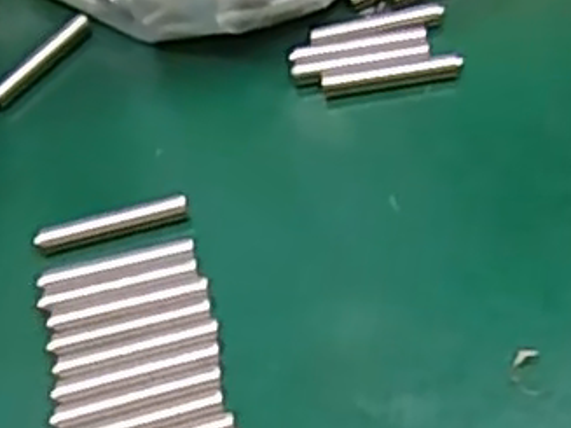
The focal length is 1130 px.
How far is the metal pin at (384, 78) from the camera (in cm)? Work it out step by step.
Edges: (321, 88), (463, 64)
Real size ≈ 5.0 cm
Apparent size = √((463 − 321)² + (88 − 64)²) = 144 px
Distance = focal length × real size / apparent size = 1130 × 5.0 / 144 = 39.2 cm
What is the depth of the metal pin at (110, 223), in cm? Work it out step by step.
Edges: (33, 245), (188, 205)
Real size ≈ 5.1 cm
Apparent size = √((188 − 33)² + (245 − 205)²) = 160 px
Distance = focal length × real size / apparent size = 1130 × 5.1 / 160 = 36.0 cm
